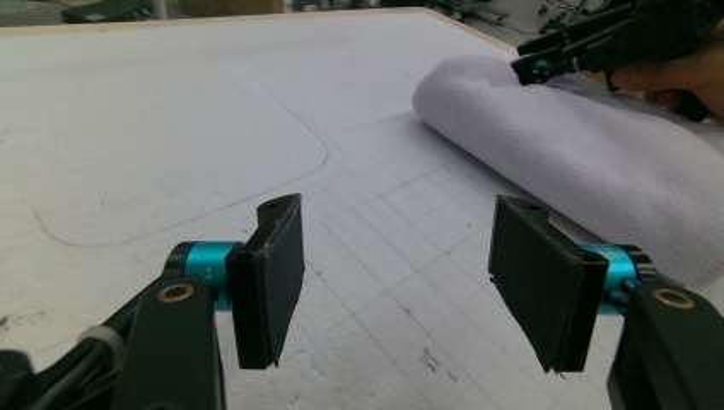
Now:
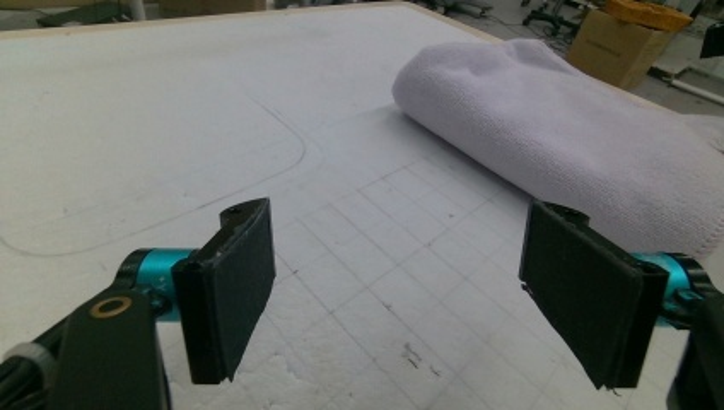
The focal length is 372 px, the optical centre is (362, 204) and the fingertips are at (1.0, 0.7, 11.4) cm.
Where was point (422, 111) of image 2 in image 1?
[442, 121]
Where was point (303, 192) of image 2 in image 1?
[326, 195]
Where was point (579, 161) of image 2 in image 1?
[599, 173]
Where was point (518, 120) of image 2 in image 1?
[537, 131]
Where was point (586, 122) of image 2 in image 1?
[605, 136]
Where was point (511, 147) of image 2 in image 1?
[531, 157]
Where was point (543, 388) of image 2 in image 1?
[557, 398]
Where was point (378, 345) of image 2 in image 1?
[398, 348]
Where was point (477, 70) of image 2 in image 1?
[495, 82]
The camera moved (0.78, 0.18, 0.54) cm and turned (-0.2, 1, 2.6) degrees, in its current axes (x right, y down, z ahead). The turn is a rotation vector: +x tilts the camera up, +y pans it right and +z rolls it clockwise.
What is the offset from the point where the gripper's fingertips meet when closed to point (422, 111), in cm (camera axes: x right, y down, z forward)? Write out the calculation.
Match in image 1: (442, 121)
Lens distortion: small
Without the rotation = (442, 121) rotated by (0.2, -1, -2.6) degrees = (431, 117)
Parallax in x = 431 - 422 = 9 px, too small to triangulate
Depth: about 24.3 cm
Right of the camera = (x - centre x) * depth / focal length = (422 - 362) * 24.3 / 372 = 3.9 cm
Down from the camera = (y - centre y) * depth / focal length = (111 - 204) * 24.3 / 372 = -6.1 cm
Offset = (right, down, depth) - fingertips = (3.9, -6.1, 24.3) - (1.0, 0.7, 11.4) = (2.9, -6.8, 12.9) cm
Would the fingertips close on that exact spot? no
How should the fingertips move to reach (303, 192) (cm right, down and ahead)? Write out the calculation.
Match in image 1: (326, 195)
Lens distortion: small
Without the rotation = (326, 195) rotated by (0.2, -1, -2.6) degrees = (319, 195)
Parallax in x = 319 - 303 = 16 px
Pixels from centre = 319 - 362 = -43 px
Depth = (focal length * move right - pixels from centre * move ahead) / parallax = (372 * 0.78 - (-43) * 0.54) / 16 = (290.16 - (-23.22)) / 16 = 313.38 / 16 = 19.6 cm
Right of the camera = (x - centre x) * depth / focal length = (303 - 362) * 19.6 / 372 = -3.1 cm
Down from the camera = (y - centre y) * depth / focal length = (192 - 204) * 19.6 / 372 = -0.6 cm
Offset = (right, down, depth) - fingertips = (-3.1, -0.6, 19.6) - (1.0, 0.7, 11.4) = (-4.1, -1.3, 8.2) cm
Would the fingertips close on that exact spot? no
